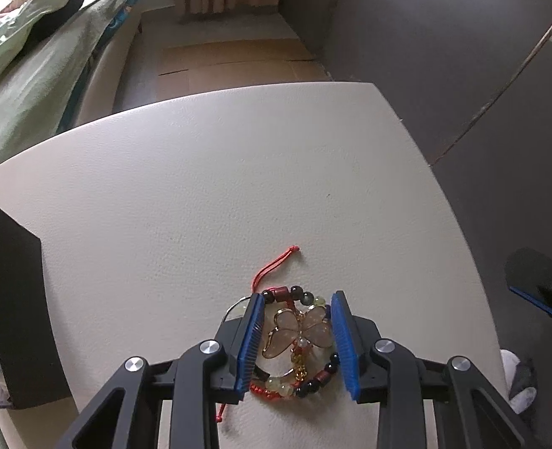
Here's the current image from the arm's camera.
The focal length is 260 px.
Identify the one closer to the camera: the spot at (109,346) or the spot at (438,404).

the spot at (438,404)

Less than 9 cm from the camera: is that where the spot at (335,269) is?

no

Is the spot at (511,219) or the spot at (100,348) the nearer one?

the spot at (100,348)

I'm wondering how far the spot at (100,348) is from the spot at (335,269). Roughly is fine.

roughly 16 cm

